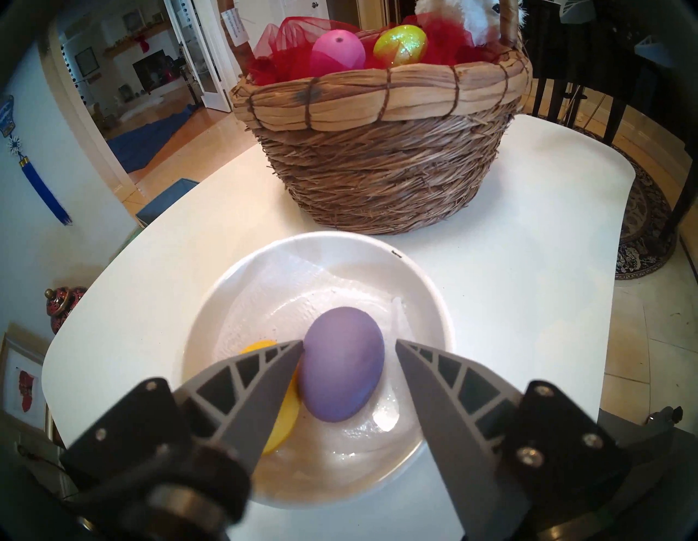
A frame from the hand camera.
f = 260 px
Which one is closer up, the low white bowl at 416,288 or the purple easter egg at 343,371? The purple easter egg
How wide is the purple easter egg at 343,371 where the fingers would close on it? Around 3.8cm
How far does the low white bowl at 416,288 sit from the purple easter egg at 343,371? Around 6.0cm
